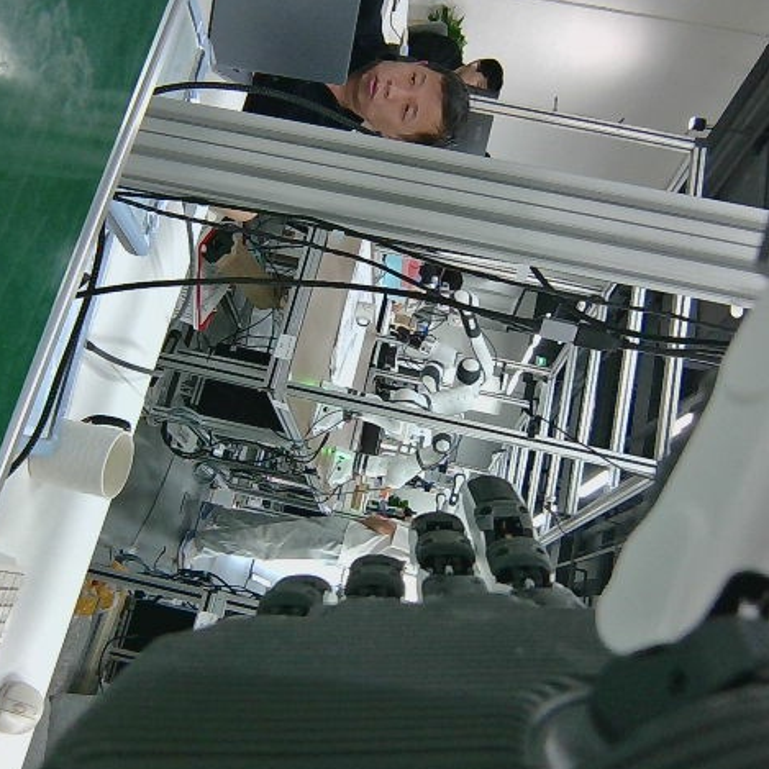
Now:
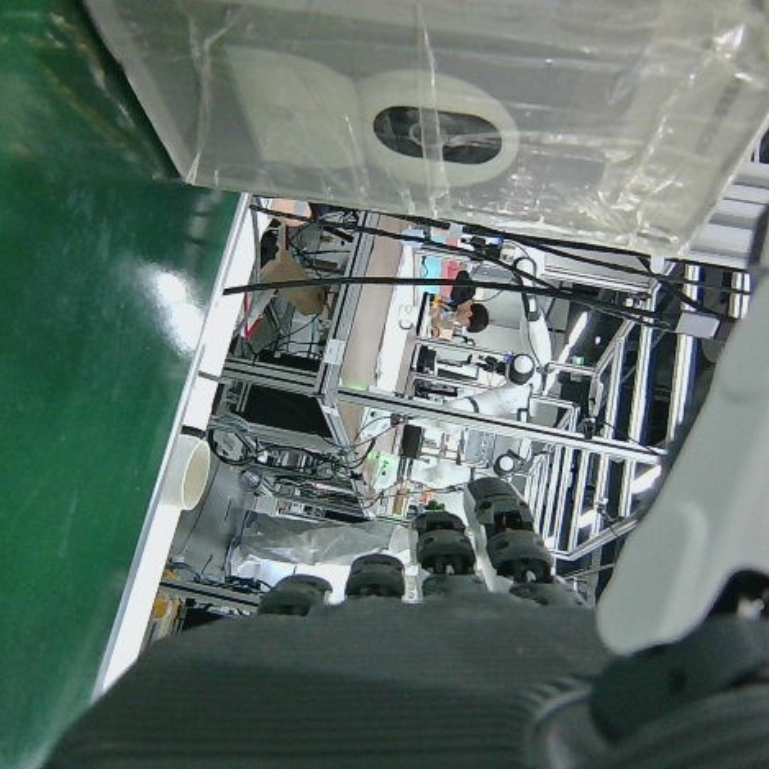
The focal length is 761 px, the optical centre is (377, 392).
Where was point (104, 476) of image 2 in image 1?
out of view
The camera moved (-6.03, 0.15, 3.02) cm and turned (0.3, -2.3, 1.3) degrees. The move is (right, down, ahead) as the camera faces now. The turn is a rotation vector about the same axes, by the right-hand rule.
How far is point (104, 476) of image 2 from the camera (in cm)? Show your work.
Same point in image 1: out of view, so can't triangulate
Depth ≈ 25.0 cm
